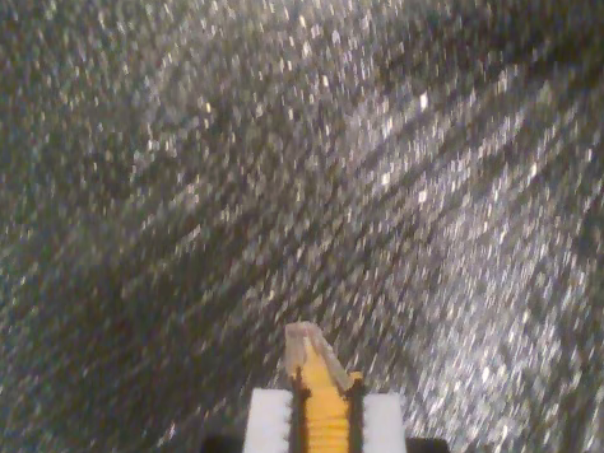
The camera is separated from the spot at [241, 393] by 32.4 centimeters.
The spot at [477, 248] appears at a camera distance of 32.0 centimeters.
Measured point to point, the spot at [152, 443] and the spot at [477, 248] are 15.9 centimeters apart.
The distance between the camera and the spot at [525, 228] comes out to 31.9 centimeters.
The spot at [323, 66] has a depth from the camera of 31.9 centimeters.
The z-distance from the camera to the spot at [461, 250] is 32.0 centimeters.
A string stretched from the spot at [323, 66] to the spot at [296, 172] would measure 4.4 centimeters.
